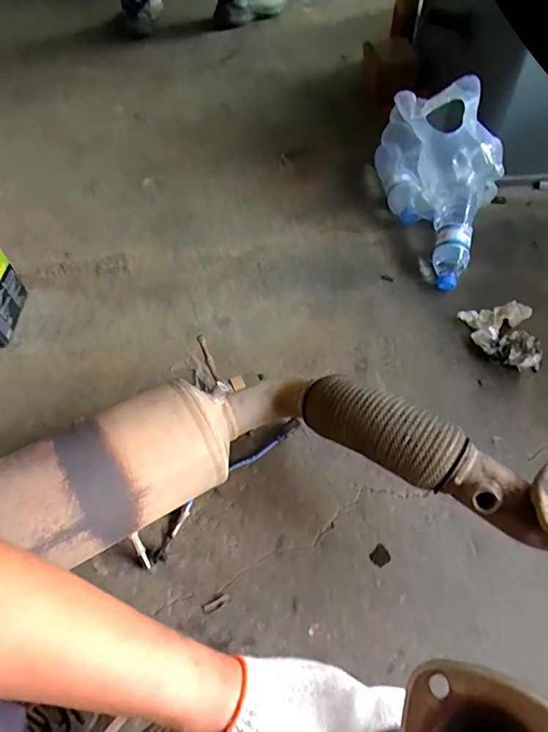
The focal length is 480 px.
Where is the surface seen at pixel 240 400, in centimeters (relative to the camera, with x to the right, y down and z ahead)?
(-4.3, 4.4, 62.5)

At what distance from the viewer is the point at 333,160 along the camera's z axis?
1097mm

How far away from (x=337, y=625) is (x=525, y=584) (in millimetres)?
231

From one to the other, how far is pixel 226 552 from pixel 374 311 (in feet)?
1.510

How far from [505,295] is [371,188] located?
366 mm

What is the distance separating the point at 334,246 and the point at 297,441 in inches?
16.24

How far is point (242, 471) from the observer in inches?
26.17

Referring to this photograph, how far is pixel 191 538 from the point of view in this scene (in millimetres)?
618

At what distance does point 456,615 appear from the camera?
1.801 ft

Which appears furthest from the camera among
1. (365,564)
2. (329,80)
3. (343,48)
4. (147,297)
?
(343,48)

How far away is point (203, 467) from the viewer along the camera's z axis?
0.556 m

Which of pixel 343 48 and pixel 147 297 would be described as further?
pixel 343 48

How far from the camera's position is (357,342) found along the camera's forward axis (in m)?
0.790

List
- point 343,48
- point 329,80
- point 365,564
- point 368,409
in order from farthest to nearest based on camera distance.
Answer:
point 343,48
point 329,80
point 365,564
point 368,409

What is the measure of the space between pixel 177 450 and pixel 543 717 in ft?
1.276

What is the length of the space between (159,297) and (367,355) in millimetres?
376

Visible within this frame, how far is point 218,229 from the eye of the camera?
40.20 inches

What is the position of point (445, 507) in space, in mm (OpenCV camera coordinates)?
(228, 187, 635)

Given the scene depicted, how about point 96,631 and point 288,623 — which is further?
point 288,623

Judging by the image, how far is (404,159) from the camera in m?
0.979

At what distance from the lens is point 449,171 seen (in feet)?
2.734

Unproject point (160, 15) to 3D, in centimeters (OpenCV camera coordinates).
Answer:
(-36.2, -111.2, 152.2)

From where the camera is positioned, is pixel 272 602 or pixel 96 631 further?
pixel 272 602
